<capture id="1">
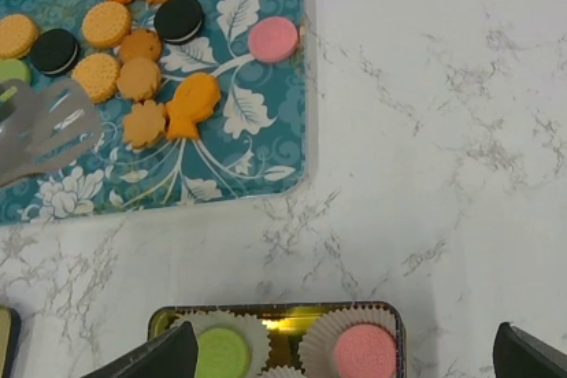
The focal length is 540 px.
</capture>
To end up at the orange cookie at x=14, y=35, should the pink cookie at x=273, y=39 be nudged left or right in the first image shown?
left

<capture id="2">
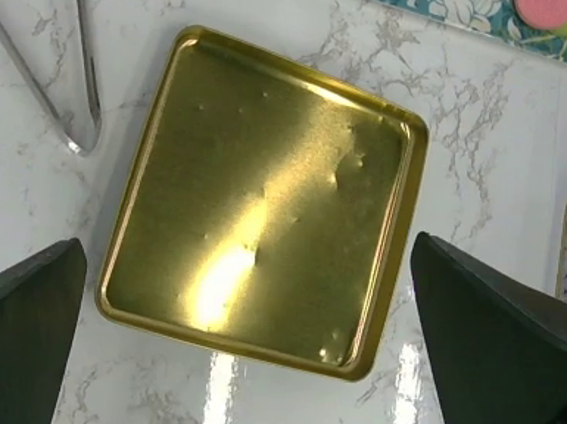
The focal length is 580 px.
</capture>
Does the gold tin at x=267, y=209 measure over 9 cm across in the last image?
yep

